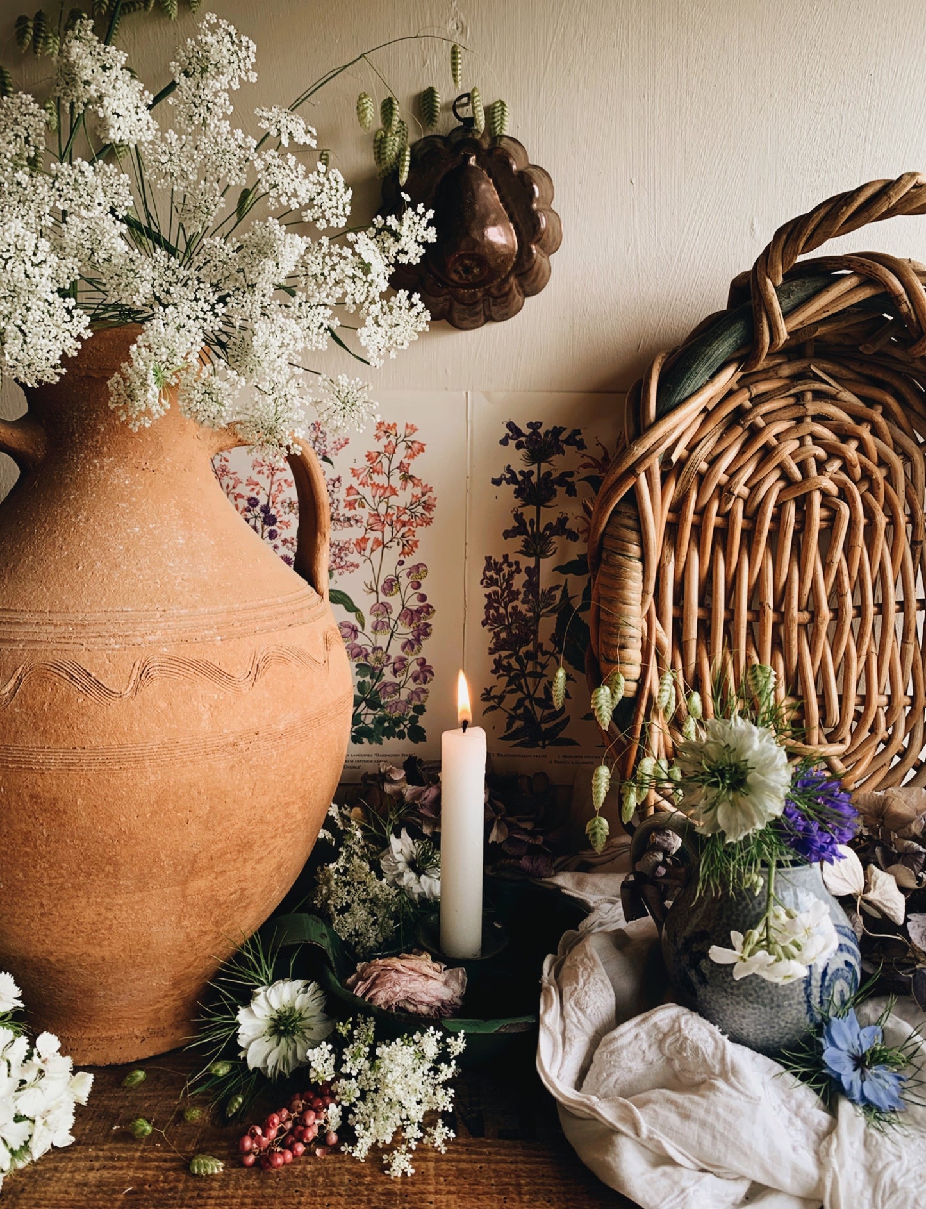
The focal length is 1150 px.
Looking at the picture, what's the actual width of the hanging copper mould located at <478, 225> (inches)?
4.2 inches
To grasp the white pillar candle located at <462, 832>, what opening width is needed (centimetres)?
2.2 centimetres
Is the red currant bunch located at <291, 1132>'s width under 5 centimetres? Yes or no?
yes
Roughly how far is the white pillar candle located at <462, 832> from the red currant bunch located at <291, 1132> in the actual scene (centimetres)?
16.5 centimetres
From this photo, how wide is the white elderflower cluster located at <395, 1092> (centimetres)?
7.5 centimetres
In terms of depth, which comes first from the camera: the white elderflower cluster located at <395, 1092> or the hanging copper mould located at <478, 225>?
the white elderflower cluster
